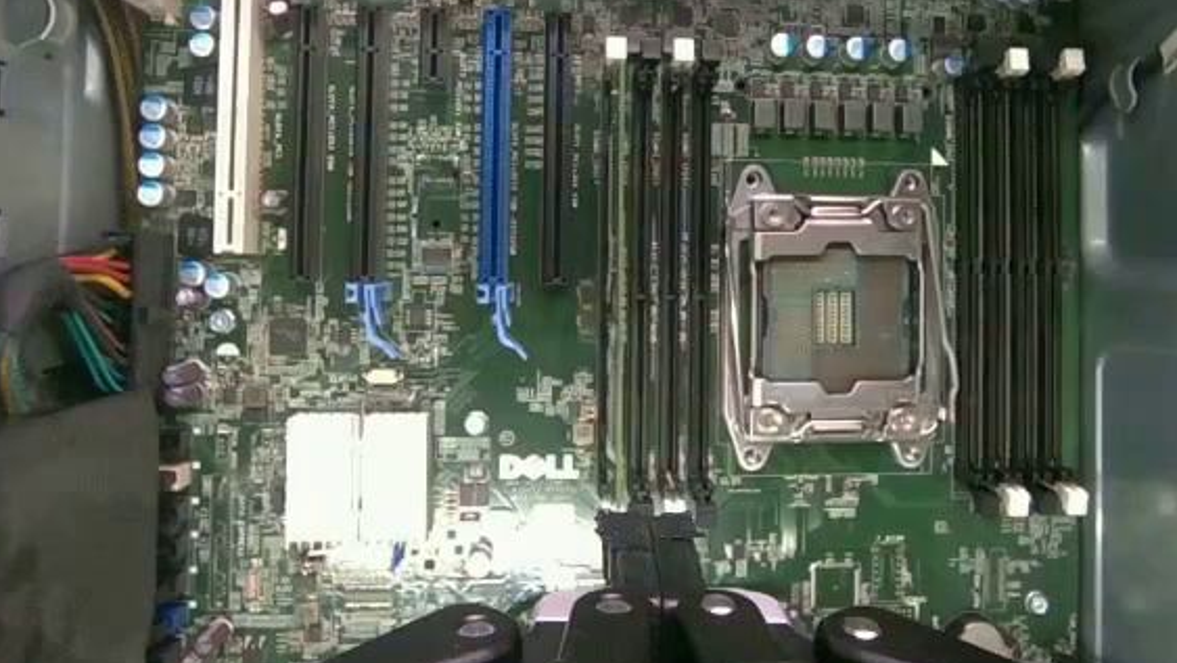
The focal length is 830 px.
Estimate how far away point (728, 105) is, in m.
0.287
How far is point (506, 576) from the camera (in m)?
0.275
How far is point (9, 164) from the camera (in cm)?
21.7
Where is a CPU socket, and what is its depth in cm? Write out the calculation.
Pixel: (835, 339)
Opposite edges: (839, 197), (839, 442)
Span in pixels = 442 − 197 = 245 px
Real span ≈ 8.4 cm
Depth = focal length × real span ÷ span in pixels = 830 × 8.4 ÷ 245 = 28.5 cm
